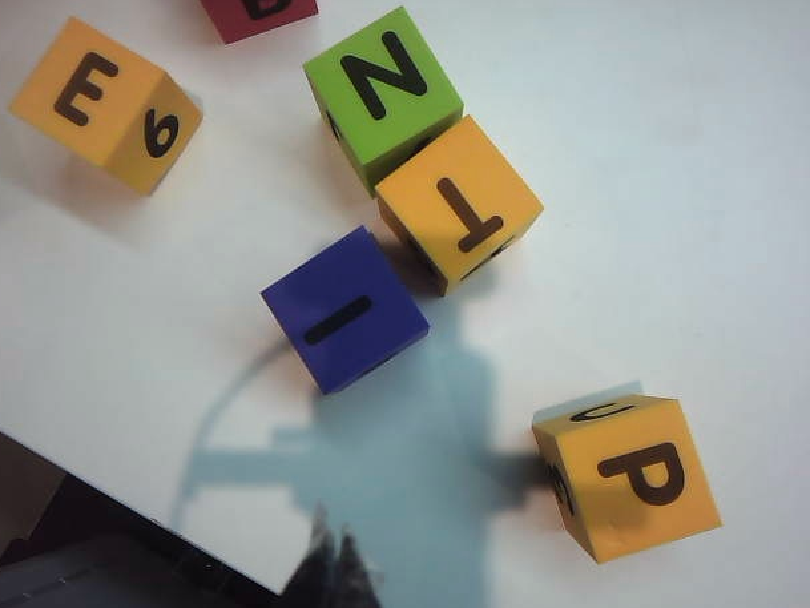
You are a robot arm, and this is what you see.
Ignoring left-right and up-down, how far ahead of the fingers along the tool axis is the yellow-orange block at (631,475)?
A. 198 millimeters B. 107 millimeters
B
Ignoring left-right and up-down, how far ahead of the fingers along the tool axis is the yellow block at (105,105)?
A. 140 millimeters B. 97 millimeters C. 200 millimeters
C
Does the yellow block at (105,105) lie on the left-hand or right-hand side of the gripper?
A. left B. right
A
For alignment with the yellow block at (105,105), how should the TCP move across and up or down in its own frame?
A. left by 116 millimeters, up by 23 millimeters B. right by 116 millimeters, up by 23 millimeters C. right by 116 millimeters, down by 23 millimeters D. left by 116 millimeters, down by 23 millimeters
A
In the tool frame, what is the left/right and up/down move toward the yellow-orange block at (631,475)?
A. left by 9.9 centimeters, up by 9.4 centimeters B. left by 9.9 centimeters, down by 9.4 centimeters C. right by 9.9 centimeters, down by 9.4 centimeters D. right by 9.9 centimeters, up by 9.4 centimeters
C
